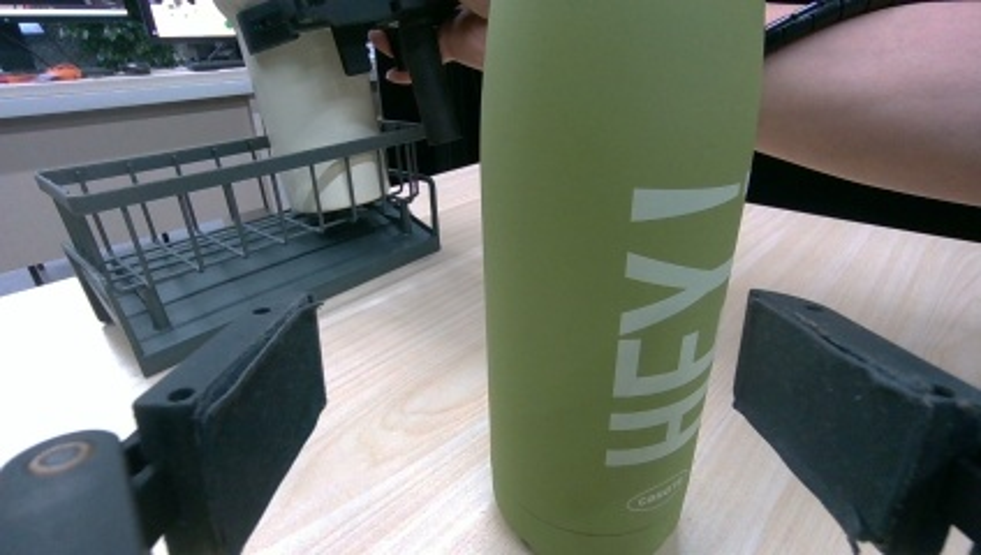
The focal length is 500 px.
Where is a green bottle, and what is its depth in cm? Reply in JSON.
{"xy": [621, 79], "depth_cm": 9.7}
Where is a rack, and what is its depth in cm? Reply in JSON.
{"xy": [355, 248], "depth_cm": 38.5}
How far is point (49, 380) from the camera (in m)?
0.276
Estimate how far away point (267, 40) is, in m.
0.296
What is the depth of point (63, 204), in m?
0.255
